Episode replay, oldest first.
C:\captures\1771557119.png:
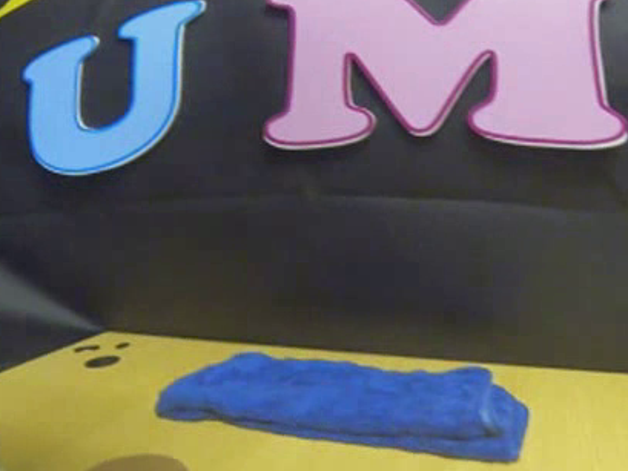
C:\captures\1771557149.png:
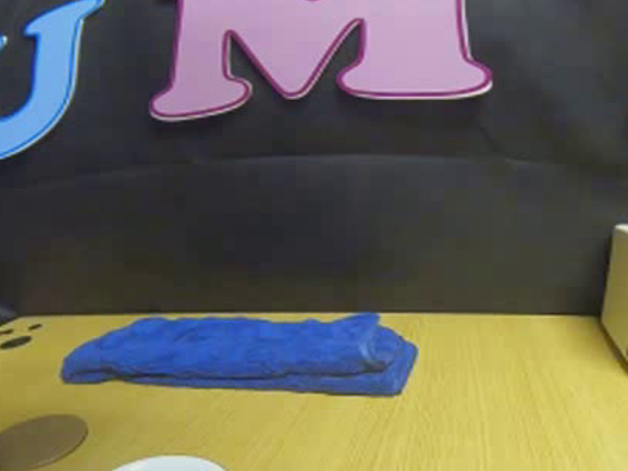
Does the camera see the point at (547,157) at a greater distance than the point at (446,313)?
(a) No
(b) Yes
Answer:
a
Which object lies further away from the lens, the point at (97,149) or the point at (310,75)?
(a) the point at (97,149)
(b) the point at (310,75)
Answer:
a
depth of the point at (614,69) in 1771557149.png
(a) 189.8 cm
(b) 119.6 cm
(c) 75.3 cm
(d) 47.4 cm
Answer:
d
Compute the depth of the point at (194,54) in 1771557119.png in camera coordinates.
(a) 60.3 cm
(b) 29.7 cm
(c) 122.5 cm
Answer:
a
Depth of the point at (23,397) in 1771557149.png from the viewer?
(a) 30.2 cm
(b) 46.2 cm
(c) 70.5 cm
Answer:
b
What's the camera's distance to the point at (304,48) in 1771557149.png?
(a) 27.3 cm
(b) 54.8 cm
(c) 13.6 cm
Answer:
b
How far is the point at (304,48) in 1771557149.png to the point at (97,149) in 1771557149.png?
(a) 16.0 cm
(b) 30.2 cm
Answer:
b
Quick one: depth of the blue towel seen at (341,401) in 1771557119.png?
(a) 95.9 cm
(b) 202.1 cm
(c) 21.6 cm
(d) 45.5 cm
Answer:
d
